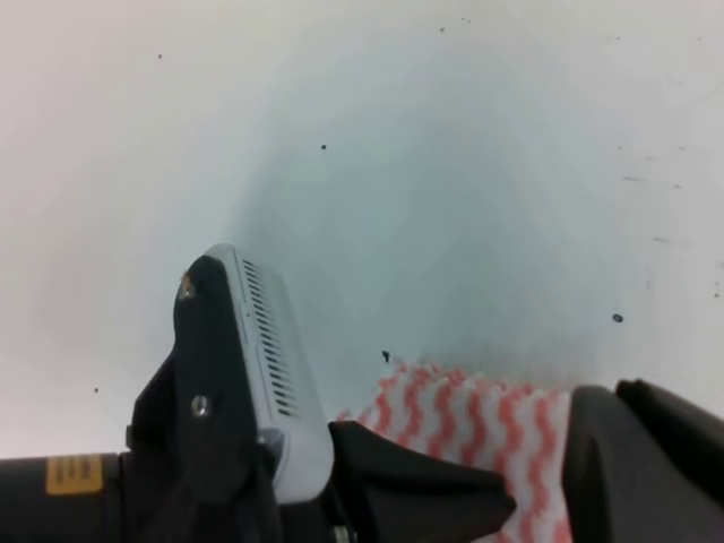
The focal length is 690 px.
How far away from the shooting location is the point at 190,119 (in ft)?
1.354

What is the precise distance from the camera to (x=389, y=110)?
0.355m

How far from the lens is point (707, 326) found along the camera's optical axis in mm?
269

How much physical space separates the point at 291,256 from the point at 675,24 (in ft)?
0.677

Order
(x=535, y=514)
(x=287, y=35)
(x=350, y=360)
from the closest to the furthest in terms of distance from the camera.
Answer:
(x=535, y=514), (x=350, y=360), (x=287, y=35)

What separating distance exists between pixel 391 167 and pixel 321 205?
42 mm

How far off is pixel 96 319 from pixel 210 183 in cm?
10.5

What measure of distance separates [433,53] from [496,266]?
119 mm

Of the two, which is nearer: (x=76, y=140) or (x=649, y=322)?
(x=649, y=322)

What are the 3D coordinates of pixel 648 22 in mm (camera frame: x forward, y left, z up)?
(308, -133, 120)

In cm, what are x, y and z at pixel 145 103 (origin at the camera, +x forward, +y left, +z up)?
(43.2, 12.7, 11.7)

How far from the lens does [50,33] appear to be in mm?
488

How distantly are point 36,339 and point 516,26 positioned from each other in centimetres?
32.6

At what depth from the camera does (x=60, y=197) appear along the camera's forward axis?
44.4 centimetres

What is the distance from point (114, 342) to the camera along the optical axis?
395 millimetres

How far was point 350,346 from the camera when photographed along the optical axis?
330 mm

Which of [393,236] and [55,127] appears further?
[55,127]

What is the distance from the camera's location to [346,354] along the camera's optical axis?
1.083 feet

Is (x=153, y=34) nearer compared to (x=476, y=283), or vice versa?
(x=476, y=283)

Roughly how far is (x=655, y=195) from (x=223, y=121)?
0.237 m

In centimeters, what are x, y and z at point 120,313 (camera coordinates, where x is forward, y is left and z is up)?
(39.9, 13.2, -1.3)

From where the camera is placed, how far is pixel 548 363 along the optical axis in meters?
0.291

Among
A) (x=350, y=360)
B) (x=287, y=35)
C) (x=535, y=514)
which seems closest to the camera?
(x=535, y=514)
